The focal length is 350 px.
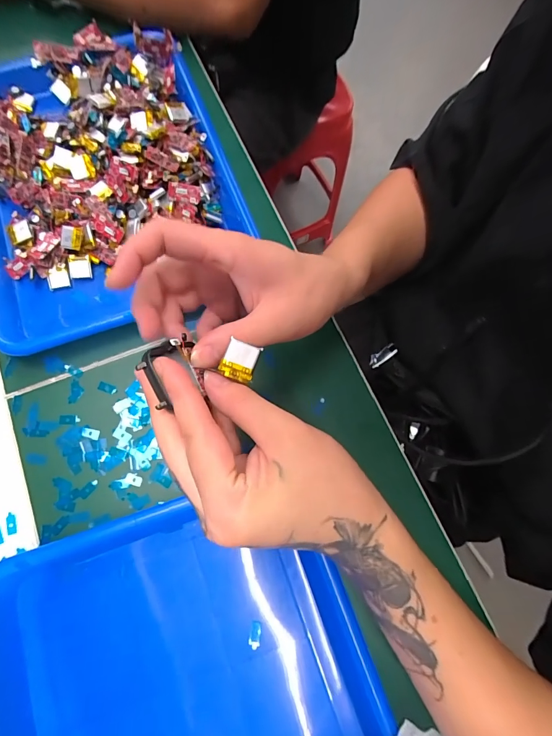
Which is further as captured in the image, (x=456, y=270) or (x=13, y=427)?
(x=456, y=270)

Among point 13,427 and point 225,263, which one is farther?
point 13,427

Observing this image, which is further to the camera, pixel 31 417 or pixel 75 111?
pixel 75 111

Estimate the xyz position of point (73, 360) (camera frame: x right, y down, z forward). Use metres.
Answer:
(-0.186, -0.006, 0.299)

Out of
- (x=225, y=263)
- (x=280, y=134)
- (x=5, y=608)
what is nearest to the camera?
(x=225, y=263)

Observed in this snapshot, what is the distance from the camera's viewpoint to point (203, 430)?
6.28 inches

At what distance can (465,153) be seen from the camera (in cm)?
28.7

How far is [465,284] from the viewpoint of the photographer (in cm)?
32.3

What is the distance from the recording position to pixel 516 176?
0.857ft

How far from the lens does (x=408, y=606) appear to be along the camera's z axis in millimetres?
181

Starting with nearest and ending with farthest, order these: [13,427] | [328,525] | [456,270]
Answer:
[328,525] → [13,427] → [456,270]

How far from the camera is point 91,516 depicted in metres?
0.264

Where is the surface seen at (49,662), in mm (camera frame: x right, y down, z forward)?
(-166, 214, 231)

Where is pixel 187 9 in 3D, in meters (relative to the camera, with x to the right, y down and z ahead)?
(-0.106, -0.407, 0.405)

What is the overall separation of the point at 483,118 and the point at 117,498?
0.390m

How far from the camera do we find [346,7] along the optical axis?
22.48 inches

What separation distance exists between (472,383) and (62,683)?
40.6 centimetres

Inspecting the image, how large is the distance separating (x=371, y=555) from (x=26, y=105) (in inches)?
20.90

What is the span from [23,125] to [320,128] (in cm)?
64.4

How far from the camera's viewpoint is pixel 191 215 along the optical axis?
0.327 meters

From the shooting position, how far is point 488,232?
291mm

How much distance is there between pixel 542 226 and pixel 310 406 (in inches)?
7.91

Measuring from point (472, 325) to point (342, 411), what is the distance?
0.122 meters
